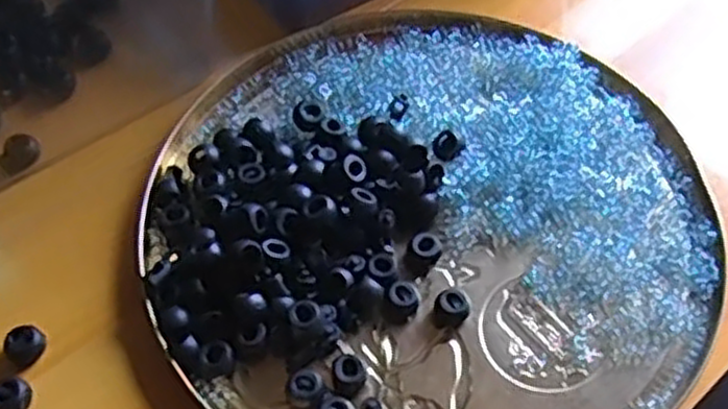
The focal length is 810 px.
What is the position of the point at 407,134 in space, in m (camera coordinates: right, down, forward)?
(0.024, -0.039, 0.445)

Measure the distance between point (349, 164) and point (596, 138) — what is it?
14.4cm

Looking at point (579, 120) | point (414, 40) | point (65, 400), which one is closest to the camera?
point (65, 400)

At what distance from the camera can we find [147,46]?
1.631 feet

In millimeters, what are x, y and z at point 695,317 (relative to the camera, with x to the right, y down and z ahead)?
(166, 57, 393)

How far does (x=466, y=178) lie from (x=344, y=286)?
0.301 ft

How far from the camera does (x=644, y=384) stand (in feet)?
1.24

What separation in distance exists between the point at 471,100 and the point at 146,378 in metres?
0.23

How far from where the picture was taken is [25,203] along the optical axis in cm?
43.5

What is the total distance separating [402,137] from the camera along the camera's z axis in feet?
1.41

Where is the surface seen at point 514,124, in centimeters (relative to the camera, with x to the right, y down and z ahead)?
(8.4, -4.5, 44.9)

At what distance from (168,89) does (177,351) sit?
0.17 meters

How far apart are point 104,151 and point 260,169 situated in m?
0.09

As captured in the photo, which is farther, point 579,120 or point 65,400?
point 579,120

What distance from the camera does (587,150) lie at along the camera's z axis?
444 millimetres

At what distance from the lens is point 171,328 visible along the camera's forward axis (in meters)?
0.38

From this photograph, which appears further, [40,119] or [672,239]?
[40,119]

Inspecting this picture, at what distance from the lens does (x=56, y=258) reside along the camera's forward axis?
1.374 ft

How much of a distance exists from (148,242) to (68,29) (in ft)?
0.56

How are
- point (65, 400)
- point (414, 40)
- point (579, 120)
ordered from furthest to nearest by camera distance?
point (414, 40) > point (579, 120) > point (65, 400)

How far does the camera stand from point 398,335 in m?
0.39

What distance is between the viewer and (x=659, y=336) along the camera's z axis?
38.9 cm

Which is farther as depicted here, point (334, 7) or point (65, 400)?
point (334, 7)
